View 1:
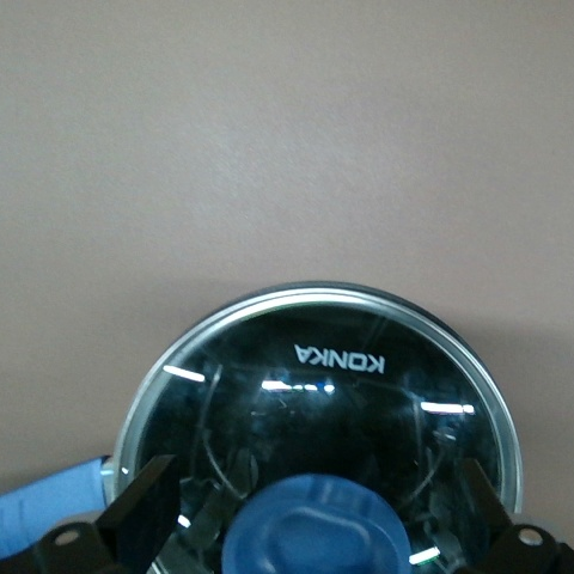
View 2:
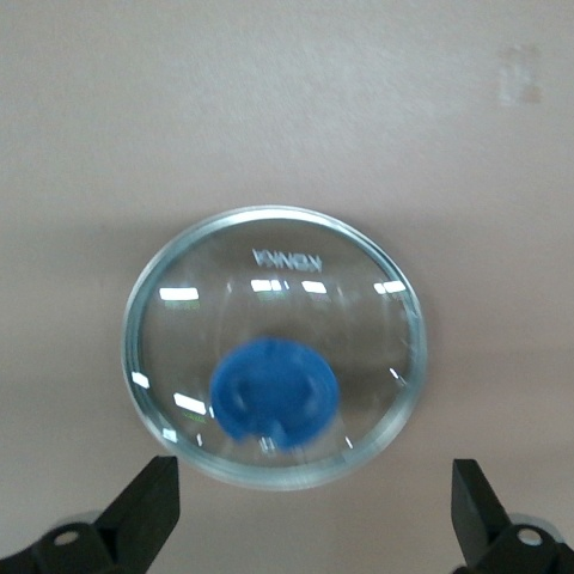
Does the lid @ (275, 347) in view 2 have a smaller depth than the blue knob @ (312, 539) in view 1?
No
